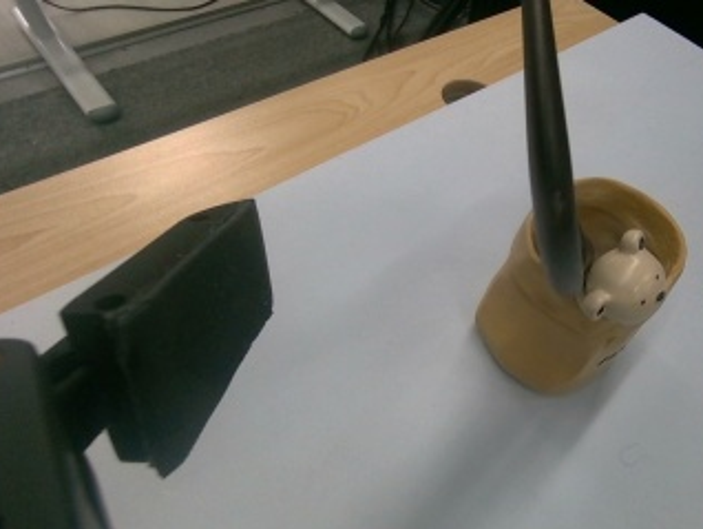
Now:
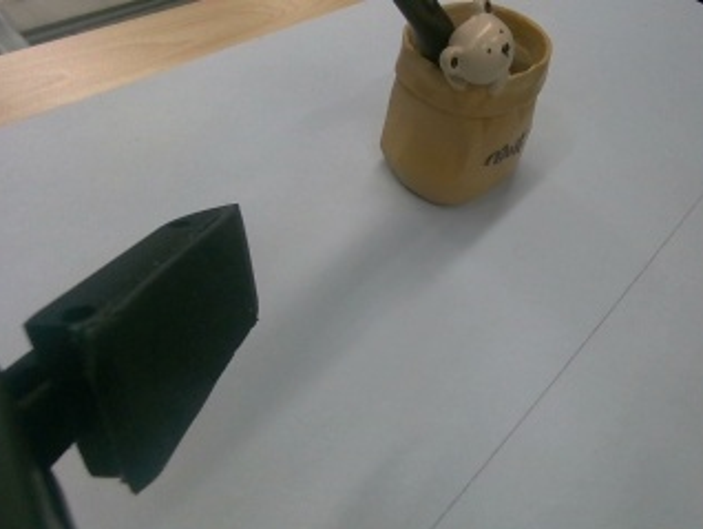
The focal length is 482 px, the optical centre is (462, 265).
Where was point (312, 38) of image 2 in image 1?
[392, 157]
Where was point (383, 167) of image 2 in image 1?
[474, 336]
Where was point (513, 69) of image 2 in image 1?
hidden
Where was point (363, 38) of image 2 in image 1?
[445, 156]
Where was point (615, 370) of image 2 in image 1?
out of view
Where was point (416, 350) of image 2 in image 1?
out of view
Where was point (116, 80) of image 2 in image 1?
[185, 201]
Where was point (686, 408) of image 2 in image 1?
out of view
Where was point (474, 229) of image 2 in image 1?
[575, 424]
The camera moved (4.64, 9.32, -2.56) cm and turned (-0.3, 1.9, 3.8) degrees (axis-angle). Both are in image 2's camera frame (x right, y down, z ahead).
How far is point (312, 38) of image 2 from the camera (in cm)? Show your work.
Same point in image 1: (392, 157)
Lens distortion: small
Without the rotation = (392, 157) rotated by (0.3, -1.9, -3.8) degrees = (368, 159)
Disparity in y = 159 - 38 = 121 px
Pixels from centre = 159 - 265 = -106 px
Depth = (focal length * move down - pixels from centre * move ahead) / disparity = (482 * 9.32 - (-106) * (-2.56)) / 121 = (4492.24 - 271.36) / 121 = 4220.88 / 121 = 34.9 cm
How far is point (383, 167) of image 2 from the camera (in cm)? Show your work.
Same point in image 1: (474, 336)
Lens distortion: small
Without the rotation = (474, 336) rotated by (0.3, -1.9, -3.8) degrees = (463, 333)
Disparity in y = 333 - 167 = 166 px
Pixels from centre = 333 - 265 = 68 px
Depth = (focal length * move down - pixels from centre * move ahead) / disparity = (482 * 9.32 - 68 * (-2.56)) / 166 = (4492.24 - (-174.08)) / 166 = 4666.32 / 166 = 28.1 cm
